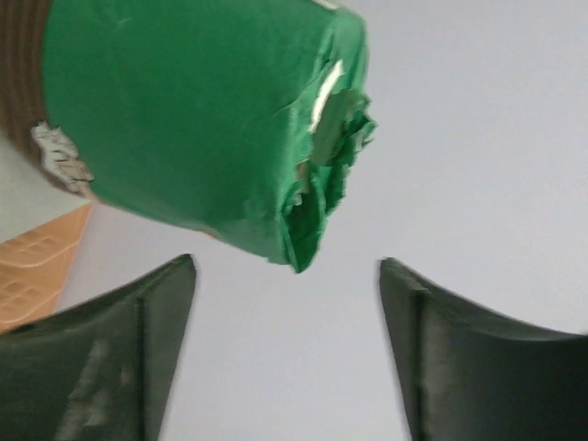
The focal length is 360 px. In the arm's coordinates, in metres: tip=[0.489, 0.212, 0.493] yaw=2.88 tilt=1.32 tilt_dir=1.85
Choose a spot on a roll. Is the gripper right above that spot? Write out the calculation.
Roll: at (185, 119)
Going straight down, the gripper lands at: (214, 222)
Offset right in the image ≈ 0.033 m (measured in the arm's xy plane; from this camera angle, the point appears left of the landing spot)
Offset up in the image ≈ 0.008 m
Image right, in the arm's axes = (cos(yaw), sin(yaw)) = (cos(2.88), sin(2.88)) = (-0.966, 0.259)
Image up, in the arm's axes = (-sin(yaw), cos(yaw)) = (-0.259, -0.966)
Move = offset right · image right + offset up · image up = 0.033 · (-0.966, 0.259) + 0.008 · (-0.259, -0.966) = (-0.034, 0.001) m
Target = tip + move = (0.489, 0.212) + (-0.034, 0.001) = (0.455, 0.213) m
Distance to move = √((-0.034)² + 0.001²) = 0.034 m
Lined up (within 0.02 m)? 0.034 ≥ 0.02, so no
